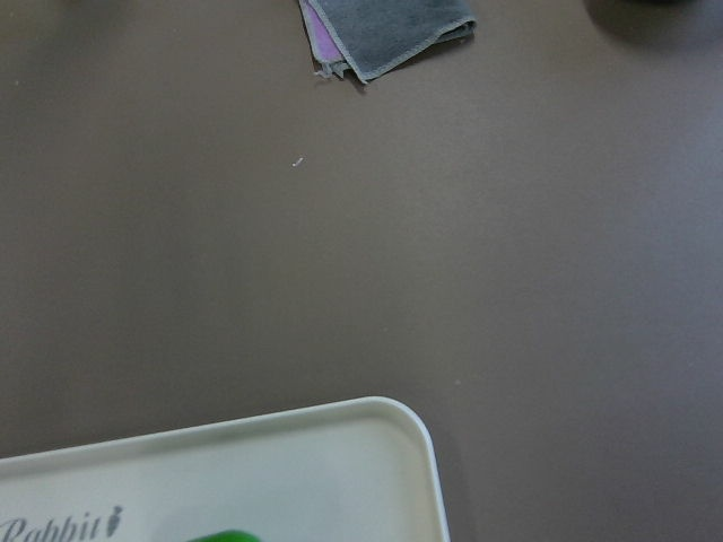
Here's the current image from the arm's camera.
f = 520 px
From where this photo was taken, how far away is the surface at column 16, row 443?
It's 33.3 centimetres away.

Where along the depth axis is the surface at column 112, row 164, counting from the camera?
Roughly 40.5 centimetres from the viewpoint.

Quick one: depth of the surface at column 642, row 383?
Looks like 31.6 centimetres.

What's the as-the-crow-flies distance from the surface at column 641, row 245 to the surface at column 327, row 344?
Estimated: 21.8 centimetres.

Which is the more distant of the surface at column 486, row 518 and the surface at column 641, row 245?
My answer is the surface at column 641, row 245.

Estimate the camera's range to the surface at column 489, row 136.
Roughly 38.6 centimetres.

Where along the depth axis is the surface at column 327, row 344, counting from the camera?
Roughly 34.0 centimetres from the viewpoint.

